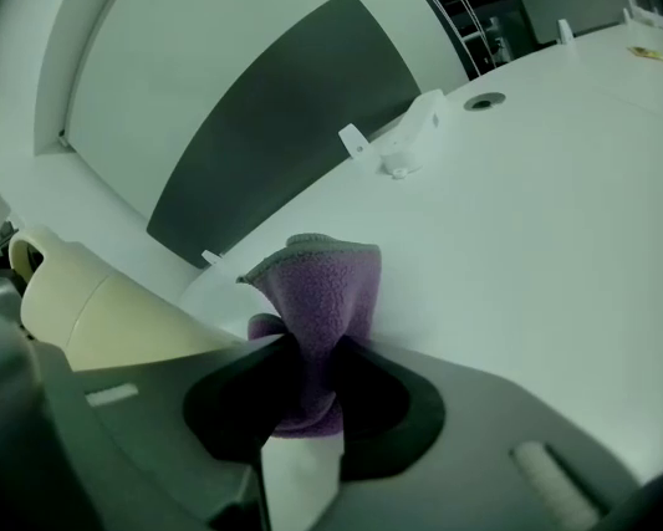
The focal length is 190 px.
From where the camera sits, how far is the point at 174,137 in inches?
16.04

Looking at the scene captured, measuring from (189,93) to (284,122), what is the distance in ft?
1.27

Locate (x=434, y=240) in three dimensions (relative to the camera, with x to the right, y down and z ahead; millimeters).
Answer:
(84, -19, 142)

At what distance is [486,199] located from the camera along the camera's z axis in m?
0.12

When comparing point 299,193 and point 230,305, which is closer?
point 230,305

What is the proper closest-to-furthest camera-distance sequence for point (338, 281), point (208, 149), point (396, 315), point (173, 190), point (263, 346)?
1. point (263, 346)
2. point (338, 281)
3. point (396, 315)
4. point (208, 149)
5. point (173, 190)

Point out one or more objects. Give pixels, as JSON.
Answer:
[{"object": "rounded cream container", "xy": [101, 307]}]

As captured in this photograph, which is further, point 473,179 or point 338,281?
point 473,179

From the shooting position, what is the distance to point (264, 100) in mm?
251

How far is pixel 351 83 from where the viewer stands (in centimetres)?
24.0

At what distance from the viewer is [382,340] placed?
0.424 ft

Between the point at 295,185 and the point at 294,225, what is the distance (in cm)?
12.2

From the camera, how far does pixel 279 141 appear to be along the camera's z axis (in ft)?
1.03

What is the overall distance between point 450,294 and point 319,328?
0.09 meters

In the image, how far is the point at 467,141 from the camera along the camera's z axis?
0.17m

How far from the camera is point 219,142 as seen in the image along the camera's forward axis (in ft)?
0.98

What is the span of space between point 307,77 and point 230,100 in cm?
14.8

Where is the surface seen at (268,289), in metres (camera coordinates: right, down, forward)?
(-0.036, 0.014, 0.103)
